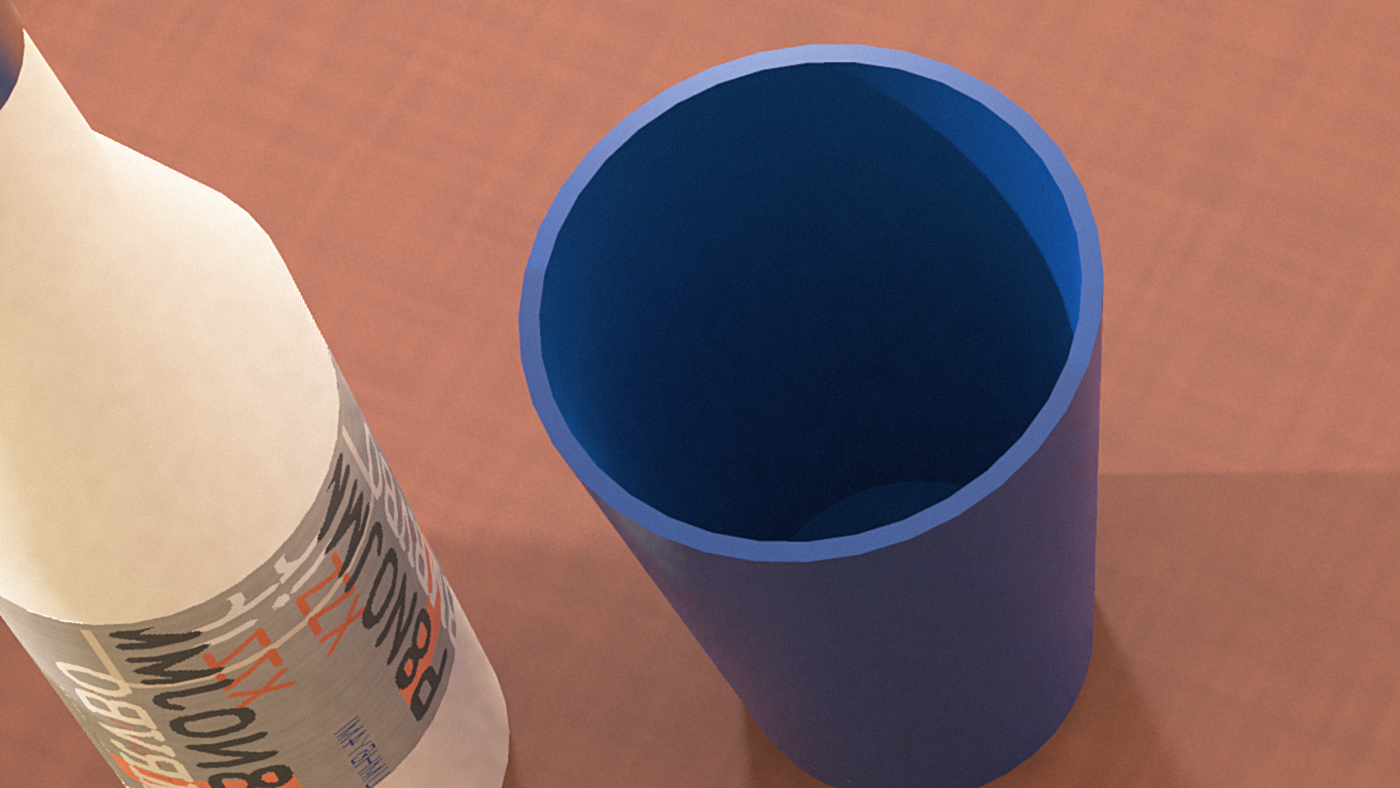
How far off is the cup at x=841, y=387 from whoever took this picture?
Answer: 72.0cm
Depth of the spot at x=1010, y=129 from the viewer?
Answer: 64.4cm
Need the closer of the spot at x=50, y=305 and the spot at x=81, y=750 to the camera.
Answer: the spot at x=50, y=305
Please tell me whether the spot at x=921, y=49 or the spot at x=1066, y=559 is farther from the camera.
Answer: the spot at x=921, y=49
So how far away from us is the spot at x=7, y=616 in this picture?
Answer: 64.6cm
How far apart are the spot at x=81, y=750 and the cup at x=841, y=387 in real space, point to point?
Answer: 14.2cm
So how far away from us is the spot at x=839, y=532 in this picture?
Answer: 74.2cm
